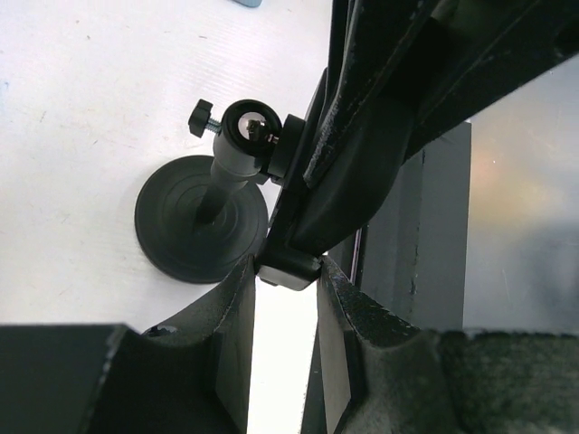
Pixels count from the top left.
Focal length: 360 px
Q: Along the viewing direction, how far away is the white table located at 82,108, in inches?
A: I'd estimate 11.8 inches.
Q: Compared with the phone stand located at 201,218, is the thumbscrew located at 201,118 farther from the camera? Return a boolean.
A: false
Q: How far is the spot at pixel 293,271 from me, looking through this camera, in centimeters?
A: The spot at pixel 293,271 sits about 13.3 centimeters away.
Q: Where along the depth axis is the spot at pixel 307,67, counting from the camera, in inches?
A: Roughly 15.2 inches from the viewpoint.
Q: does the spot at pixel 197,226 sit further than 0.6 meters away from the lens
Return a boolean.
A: false
